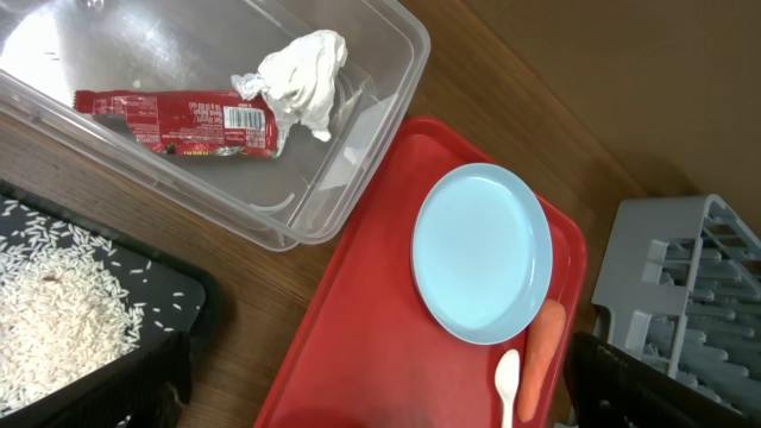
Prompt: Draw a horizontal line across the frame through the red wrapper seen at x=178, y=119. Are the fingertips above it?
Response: No.

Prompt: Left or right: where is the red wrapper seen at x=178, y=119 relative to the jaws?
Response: Left, that's it.

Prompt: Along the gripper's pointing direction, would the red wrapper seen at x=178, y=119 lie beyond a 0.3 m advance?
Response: no

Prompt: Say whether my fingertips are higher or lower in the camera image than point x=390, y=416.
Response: In the camera image, the fingertips appear higher than point x=390, y=416.

